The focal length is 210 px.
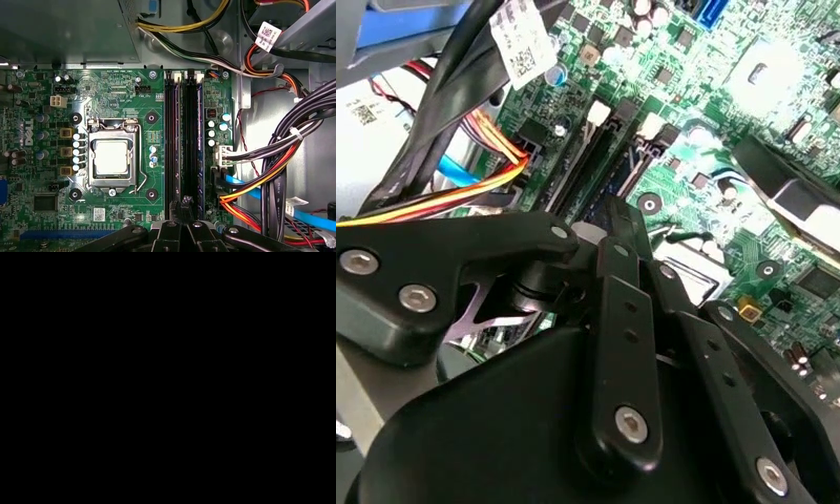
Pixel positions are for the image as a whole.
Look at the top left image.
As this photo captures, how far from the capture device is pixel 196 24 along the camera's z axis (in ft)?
0.593

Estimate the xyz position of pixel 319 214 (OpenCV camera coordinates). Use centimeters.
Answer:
(15.9, 9.0, 21.5)

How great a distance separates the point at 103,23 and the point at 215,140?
13.9 centimetres

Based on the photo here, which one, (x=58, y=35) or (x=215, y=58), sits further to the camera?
(x=215, y=58)

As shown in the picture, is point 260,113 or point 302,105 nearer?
point 302,105

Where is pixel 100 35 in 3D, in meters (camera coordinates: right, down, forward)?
(-0.051, -0.071, 0.157)

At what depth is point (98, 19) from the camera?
0.136 m

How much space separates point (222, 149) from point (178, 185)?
5.4 centimetres

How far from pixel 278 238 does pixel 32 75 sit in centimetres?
25.8

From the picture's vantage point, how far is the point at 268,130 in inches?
8.87

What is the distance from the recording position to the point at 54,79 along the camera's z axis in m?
0.206

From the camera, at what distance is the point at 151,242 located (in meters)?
0.102

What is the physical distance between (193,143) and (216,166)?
0.105 ft

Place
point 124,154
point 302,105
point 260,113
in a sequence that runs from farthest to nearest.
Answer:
point 260,113 > point 124,154 > point 302,105

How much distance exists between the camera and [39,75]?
0.206m

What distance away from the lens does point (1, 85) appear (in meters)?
0.194

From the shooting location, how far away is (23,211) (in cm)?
20.2
